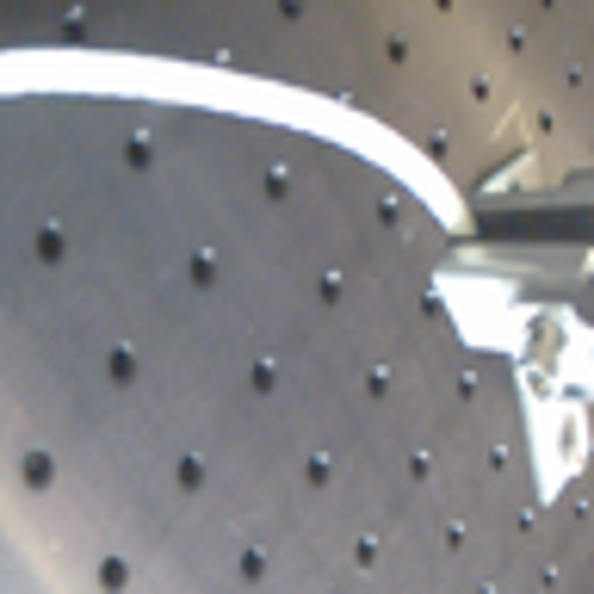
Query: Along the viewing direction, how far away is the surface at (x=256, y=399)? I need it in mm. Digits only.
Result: 152
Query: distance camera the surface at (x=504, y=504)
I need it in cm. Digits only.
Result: 20.0
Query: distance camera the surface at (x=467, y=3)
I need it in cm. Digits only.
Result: 19.0
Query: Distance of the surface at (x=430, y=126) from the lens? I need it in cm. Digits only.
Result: 18.1
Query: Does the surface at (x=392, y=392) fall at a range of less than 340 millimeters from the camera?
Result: yes
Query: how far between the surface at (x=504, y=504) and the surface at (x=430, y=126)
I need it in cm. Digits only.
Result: 9.3
